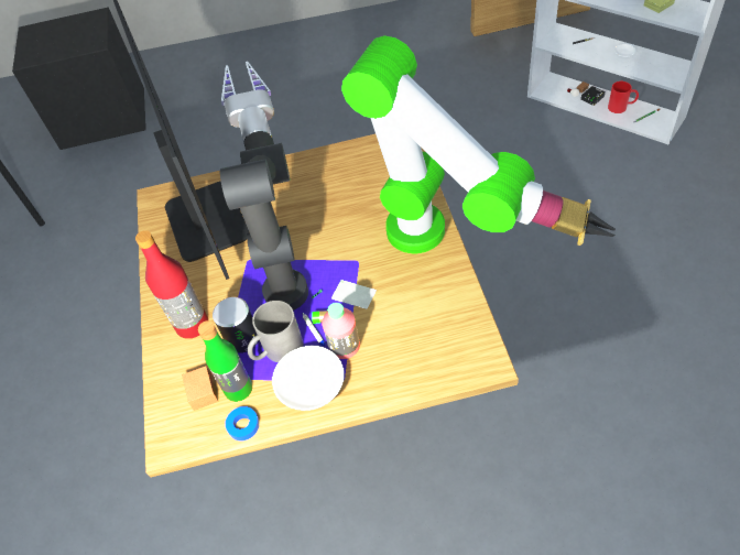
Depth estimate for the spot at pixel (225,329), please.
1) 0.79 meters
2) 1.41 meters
2)
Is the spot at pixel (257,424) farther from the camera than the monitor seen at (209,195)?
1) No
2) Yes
1)
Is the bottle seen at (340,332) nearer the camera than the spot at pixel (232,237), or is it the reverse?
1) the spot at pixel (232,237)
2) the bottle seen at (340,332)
2)
